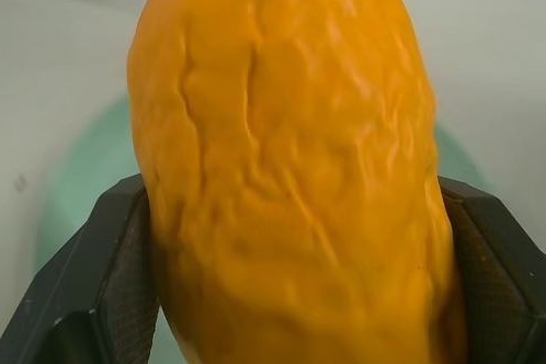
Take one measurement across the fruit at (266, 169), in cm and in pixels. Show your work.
Actual size: about 4.9 cm
Edge pixels: (146, 185), (435, 147)
Size in the image = sqrt((435 - 146)^2 + (185 - 147)^2) = 291 px
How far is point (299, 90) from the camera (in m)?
0.063
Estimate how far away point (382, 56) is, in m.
0.067
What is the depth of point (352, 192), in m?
0.061
